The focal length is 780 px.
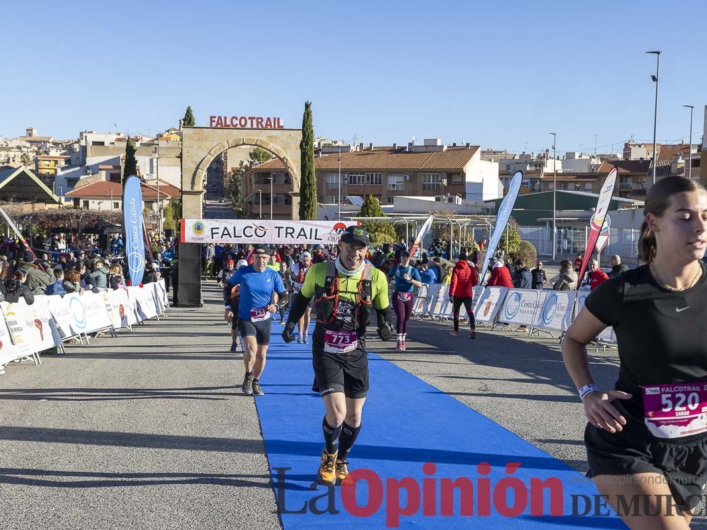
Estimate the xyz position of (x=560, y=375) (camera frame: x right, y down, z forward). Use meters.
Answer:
(3.14, 1.68, 11.88)

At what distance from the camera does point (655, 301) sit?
3.08 metres

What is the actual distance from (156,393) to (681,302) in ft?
27.6

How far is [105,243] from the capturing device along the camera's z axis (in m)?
49.6

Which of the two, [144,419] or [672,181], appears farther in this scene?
[144,419]

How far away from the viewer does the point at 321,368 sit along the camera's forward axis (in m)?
6.15

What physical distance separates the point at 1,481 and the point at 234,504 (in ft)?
6.67

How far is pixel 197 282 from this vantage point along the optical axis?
26.0m

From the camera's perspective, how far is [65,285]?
1599 centimetres

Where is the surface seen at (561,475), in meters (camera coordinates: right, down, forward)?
(1.73, 1.75, 6.52)

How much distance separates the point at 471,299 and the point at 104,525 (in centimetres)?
1191

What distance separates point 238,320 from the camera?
10049mm

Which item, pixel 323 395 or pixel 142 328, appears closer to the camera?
pixel 323 395

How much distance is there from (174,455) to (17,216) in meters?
51.4

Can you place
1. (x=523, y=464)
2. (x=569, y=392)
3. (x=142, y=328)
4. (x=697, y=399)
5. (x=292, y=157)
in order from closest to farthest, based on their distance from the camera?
(x=697, y=399), (x=523, y=464), (x=569, y=392), (x=142, y=328), (x=292, y=157)

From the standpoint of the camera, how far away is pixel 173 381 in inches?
449

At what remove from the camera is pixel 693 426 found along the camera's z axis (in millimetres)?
3134

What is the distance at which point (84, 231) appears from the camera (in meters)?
52.7

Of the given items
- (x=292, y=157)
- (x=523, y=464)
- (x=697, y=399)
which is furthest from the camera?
(x=292, y=157)

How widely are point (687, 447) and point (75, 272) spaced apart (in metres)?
15.5

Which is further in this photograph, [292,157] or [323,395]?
[292,157]

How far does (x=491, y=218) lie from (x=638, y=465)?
36159 millimetres

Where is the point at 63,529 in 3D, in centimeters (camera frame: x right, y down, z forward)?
(-192, 175, 515)
